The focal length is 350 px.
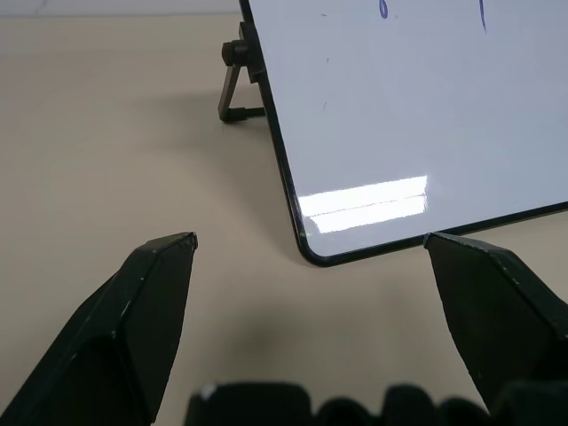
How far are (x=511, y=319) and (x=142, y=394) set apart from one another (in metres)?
0.073

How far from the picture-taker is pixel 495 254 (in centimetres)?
7.5

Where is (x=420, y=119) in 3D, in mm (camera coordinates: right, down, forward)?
(72, -50, 184)

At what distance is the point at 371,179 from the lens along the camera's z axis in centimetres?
17.2

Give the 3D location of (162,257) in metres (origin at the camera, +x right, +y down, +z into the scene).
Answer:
(-0.027, 0.010, 0.077)

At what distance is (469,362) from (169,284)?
73 mm

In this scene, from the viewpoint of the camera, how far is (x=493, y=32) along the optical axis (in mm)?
203

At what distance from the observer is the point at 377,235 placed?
16.5cm

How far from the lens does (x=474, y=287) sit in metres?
0.079

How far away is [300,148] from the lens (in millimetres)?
168

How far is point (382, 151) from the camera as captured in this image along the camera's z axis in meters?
0.176

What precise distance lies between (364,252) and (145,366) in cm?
11.6

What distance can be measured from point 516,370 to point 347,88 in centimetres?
14.8

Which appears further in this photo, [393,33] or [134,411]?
[393,33]

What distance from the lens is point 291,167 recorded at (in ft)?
0.542

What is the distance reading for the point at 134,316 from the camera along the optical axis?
0.063 meters

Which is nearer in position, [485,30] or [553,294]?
[553,294]

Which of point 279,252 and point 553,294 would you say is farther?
point 279,252

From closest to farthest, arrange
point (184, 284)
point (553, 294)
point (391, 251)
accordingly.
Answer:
point (553, 294) < point (184, 284) < point (391, 251)

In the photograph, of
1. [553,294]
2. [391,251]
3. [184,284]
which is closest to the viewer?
[553,294]

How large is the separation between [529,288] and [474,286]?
0.51 inches

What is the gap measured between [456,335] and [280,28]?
0.161 metres

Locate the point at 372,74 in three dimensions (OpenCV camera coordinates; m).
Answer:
(0.047, -0.074, 0.183)
